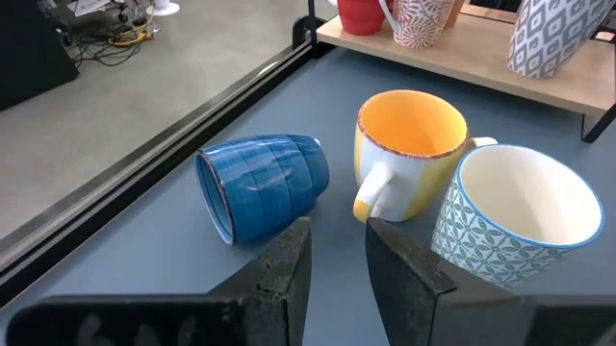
**Which side of the red mug @ (362, 17) is the leaf-patterned cream mug @ (521, 215) on in the image, left or right?
[a] left
[b] right**
b

**For the blue mug @ (262, 172) and the red-patterned white mug @ (418, 20), which is farther from the gripper's fingertips?
[a] the red-patterned white mug
[b] the blue mug**
a

**Seen from the camera, does the red mug @ (362, 17) have to move closer or farther to get over to the blue mug @ (262, 172)?
[a] farther
[b] closer**
b

**Does moving the leaf-patterned cream mug @ (521, 215) to where the red-patterned white mug @ (418, 20) is mean moving it farther from the camera or closer to the camera?
[a] closer
[b] farther**
b

